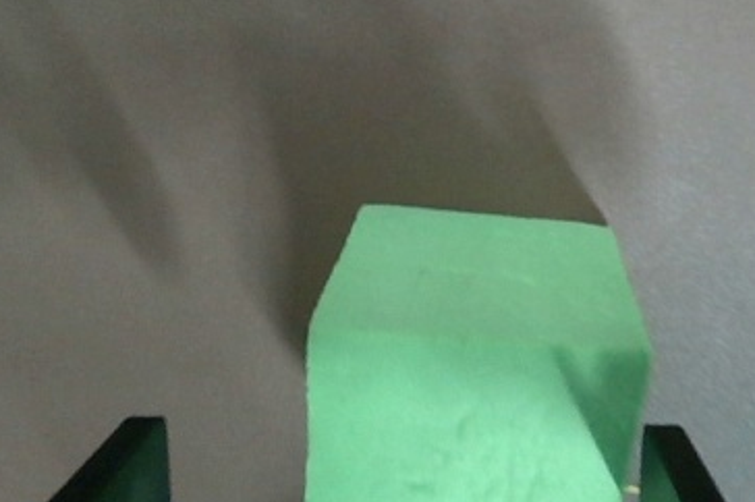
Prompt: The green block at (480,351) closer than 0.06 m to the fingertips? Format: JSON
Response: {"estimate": true}

